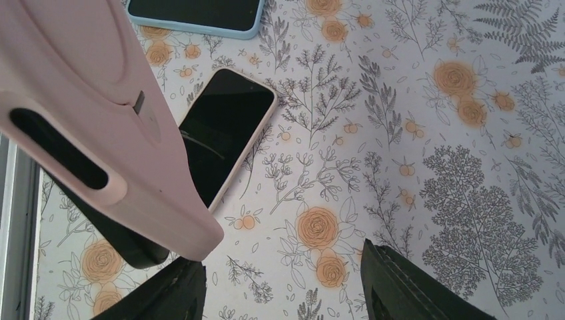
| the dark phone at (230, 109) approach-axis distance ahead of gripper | 21.0 centimetres |
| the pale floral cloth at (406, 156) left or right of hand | Right |
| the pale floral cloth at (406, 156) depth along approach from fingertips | 19.5 centimetres |
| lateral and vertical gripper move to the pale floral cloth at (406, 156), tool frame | Right 11.7 centimetres; down 4.6 centimetres |
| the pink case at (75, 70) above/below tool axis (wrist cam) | Up 6.3 centimetres |
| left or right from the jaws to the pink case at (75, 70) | Left |
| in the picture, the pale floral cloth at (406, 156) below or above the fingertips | Above |
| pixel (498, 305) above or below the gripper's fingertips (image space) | Below |
